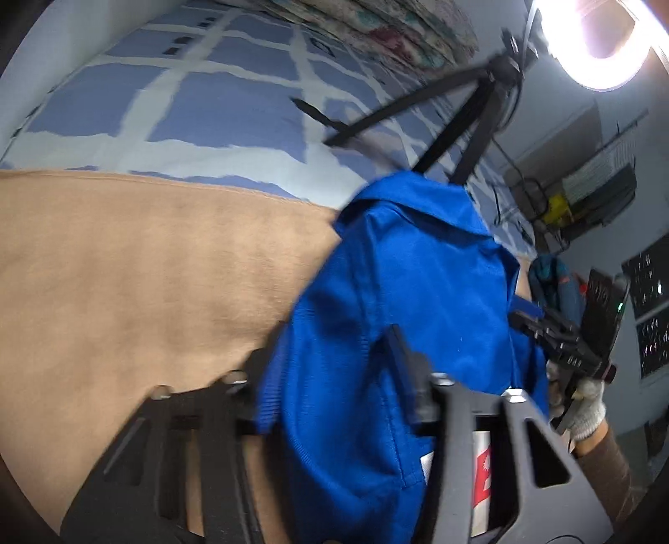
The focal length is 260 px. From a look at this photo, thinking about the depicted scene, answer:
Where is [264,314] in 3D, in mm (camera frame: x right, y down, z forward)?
(-31, 21, 106)

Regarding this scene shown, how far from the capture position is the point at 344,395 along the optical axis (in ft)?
0.35

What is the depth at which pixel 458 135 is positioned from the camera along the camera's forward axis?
0.693 ft

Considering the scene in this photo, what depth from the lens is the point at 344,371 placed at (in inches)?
4.41

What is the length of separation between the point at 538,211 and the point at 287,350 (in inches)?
83.07

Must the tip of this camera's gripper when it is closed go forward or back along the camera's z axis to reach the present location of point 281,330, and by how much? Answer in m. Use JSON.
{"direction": "back", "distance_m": 0.026}

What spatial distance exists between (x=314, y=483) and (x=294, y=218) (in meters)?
0.13

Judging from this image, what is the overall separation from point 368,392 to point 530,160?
2407 mm

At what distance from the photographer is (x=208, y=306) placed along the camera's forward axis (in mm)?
93

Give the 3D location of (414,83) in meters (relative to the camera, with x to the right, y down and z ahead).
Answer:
(0.220, -0.516, 0.567)

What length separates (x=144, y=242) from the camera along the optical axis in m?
0.09

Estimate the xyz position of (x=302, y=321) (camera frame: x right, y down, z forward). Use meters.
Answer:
(-0.016, 0.026, 0.116)

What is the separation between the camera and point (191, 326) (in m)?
0.09

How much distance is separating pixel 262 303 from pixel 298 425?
0.180 feet

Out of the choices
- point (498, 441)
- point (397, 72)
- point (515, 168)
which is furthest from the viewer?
point (515, 168)

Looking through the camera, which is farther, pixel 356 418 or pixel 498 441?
pixel 356 418

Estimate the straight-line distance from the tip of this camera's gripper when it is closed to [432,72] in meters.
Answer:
0.84

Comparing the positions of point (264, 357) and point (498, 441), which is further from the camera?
point (264, 357)

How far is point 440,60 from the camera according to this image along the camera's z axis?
21.46 inches

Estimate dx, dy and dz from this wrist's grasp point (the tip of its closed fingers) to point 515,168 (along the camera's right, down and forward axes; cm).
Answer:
(150.2, -85.2, 152.6)

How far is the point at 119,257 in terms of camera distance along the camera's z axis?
76mm

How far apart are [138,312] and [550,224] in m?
2.52

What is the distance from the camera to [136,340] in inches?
2.78

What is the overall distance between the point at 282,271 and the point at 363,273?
1.54 inches

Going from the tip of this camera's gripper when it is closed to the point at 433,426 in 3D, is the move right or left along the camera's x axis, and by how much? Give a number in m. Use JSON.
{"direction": "right", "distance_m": 0.029}

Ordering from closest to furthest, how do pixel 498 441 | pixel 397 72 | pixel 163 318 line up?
pixel 498 441 < pixel 163 318 < pixel 397 72
